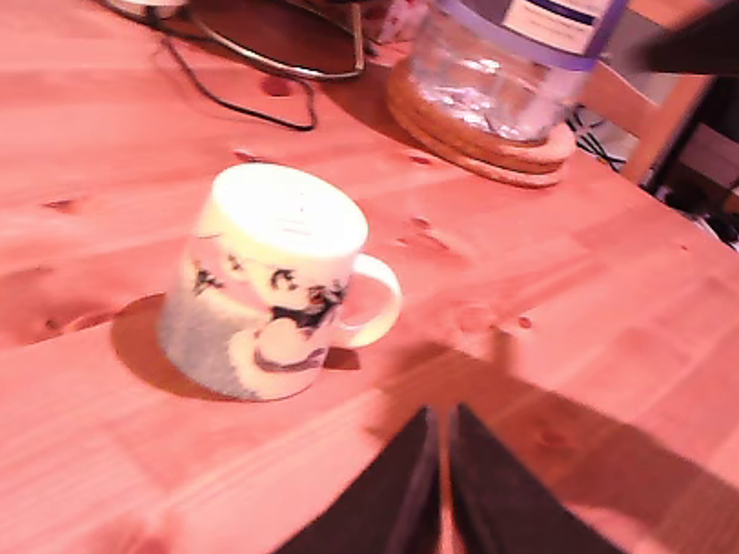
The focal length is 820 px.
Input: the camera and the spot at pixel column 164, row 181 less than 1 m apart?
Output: Yes
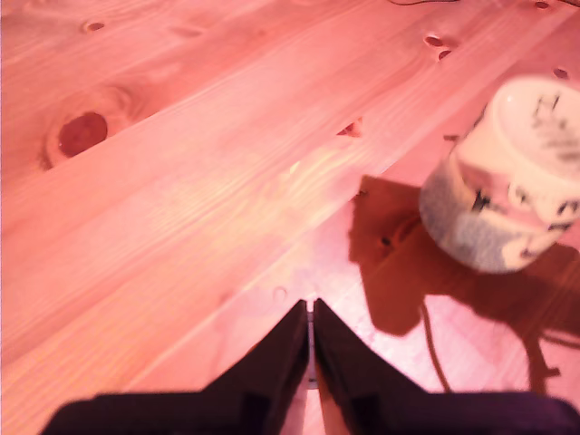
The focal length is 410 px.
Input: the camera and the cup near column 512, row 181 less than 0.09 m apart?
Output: No
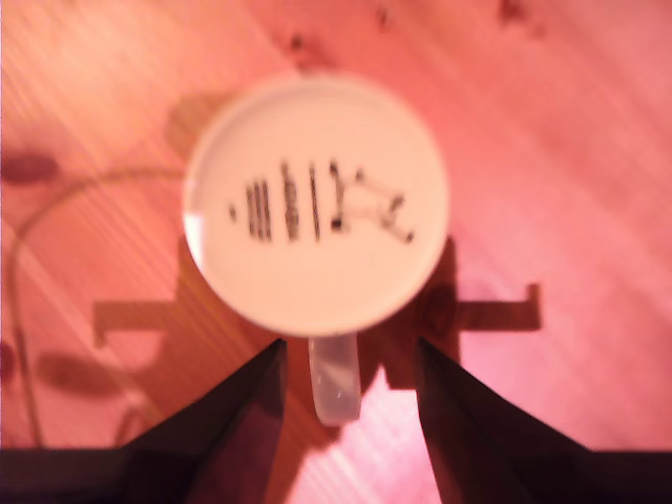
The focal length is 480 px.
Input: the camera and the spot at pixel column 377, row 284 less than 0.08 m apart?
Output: No
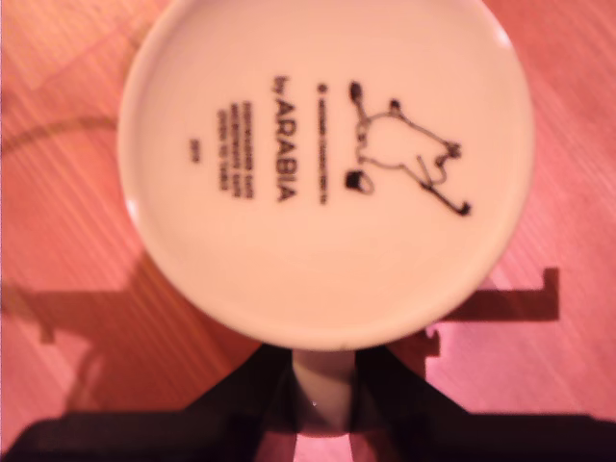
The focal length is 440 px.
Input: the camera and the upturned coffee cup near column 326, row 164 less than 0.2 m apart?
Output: Yes
